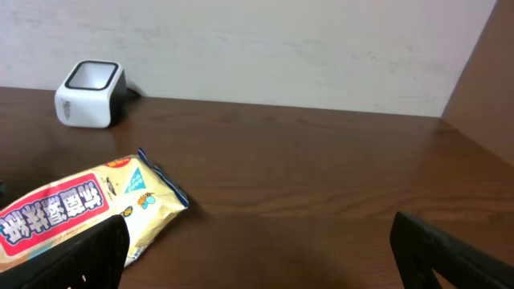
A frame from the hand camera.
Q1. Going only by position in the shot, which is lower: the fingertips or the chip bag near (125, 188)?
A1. The fingertips

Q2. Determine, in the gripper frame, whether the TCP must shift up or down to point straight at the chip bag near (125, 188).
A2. Down

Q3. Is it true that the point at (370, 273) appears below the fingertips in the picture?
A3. Yes

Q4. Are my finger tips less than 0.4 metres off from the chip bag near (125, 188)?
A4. Yes

